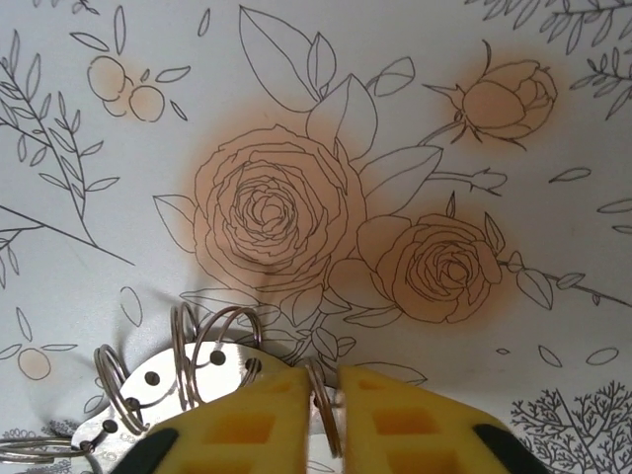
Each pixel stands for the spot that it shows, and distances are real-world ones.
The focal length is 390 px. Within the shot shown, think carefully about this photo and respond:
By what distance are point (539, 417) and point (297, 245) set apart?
0.246 feet

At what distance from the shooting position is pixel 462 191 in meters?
0.09

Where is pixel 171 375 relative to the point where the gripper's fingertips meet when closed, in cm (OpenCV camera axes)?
(-4.0, 0.1, 0.6)

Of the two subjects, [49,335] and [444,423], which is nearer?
[444,423]

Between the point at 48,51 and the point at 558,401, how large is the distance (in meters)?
0.15

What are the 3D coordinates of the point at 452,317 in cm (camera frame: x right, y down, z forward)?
(3.2, 1.9, 9.3)

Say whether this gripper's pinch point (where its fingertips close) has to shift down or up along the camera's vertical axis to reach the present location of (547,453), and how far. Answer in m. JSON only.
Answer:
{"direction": "down", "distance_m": 0.020}

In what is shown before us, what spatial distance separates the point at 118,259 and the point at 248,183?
0.126ft

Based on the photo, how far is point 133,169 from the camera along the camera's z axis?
9.1 centimetres

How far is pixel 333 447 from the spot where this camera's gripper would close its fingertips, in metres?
0.02

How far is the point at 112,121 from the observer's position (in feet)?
0.29

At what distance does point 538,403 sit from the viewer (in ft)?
0.31

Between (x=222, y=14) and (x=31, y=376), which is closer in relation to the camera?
(x=222, y=14)

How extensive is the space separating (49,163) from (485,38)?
0.10 meters

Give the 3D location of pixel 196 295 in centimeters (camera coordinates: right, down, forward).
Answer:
(-3.1, 1.5, 9.6)

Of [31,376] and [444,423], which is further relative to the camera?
[31,376]

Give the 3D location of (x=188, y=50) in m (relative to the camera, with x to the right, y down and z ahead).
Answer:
(-0.029, -0.041, 0.084)

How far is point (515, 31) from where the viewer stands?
7.9 cm

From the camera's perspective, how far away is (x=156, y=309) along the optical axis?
0.10 m

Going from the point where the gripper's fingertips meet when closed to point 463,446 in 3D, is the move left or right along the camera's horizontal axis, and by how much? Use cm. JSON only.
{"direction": "right", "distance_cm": 2.1}

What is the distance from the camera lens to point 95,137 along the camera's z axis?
0.09 m

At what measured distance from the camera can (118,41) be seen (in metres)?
0.09

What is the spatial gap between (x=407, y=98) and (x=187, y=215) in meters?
0.06

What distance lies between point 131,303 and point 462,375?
0.280 feet

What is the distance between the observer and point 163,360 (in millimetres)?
99
